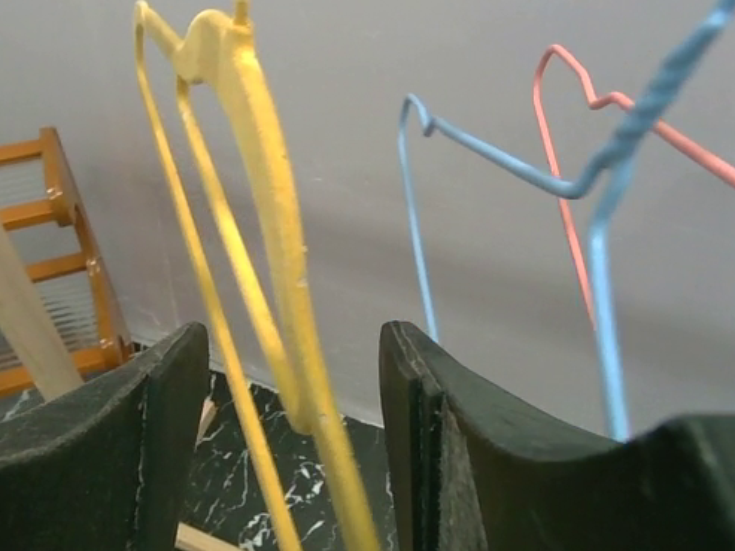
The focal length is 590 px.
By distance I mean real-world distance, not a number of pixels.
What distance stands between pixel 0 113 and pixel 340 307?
1.261ft

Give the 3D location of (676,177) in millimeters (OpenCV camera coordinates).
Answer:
(201, -64, 394)

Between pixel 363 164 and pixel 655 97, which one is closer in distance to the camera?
pixel 655 97

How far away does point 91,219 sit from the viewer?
60.8 cm

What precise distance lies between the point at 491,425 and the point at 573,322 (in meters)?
0.444

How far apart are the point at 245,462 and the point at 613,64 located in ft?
1.597

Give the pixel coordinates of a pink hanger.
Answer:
(543, 125)

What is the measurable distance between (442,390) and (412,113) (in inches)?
13.75

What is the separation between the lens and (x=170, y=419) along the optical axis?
4.43 inches

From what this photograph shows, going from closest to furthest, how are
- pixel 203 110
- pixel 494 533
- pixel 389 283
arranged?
pixel 494 533 < pixel 203 110 < pixel 389 283

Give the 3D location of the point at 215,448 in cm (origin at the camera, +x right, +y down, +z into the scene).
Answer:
(-16.0, 18.2, 60.9)

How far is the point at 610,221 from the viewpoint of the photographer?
16.86 inches

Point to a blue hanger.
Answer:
[504, 160]

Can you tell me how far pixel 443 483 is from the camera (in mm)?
92

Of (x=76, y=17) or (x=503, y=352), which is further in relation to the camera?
(x=503, y=352)

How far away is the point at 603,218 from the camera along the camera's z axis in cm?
42.8

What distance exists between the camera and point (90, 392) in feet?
0.315

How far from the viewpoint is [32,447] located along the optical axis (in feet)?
0.231

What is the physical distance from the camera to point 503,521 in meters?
0.064
